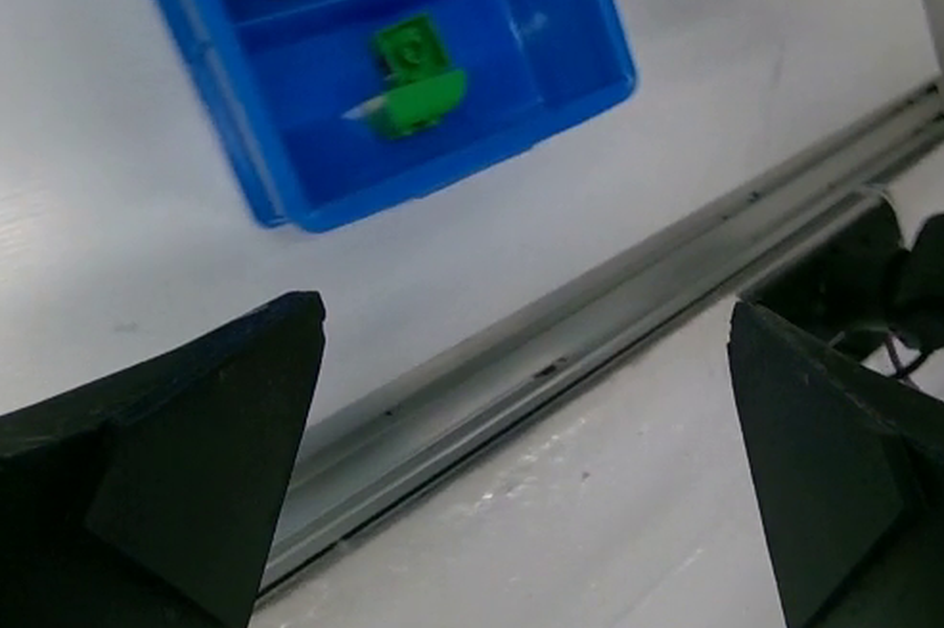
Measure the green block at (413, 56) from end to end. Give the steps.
True size: about 3.2 cm
Endpoints: (402, 23), (421, 79)
Size in the image = sqrt((421 - 402)^2 + (79 - 23)^2) = 59 px
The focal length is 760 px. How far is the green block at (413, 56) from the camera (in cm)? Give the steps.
Depth = focal length * true size / size in the image = 760 * 3.2 / 59 = 41.2 cm
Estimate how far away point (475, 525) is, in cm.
42.4
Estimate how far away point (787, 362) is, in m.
0.111
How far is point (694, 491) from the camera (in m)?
0.520
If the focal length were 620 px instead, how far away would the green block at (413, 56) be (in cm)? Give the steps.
Depth = focal length * true size / size in the image = 620 * 3.2 / 59 = 33.6 cm
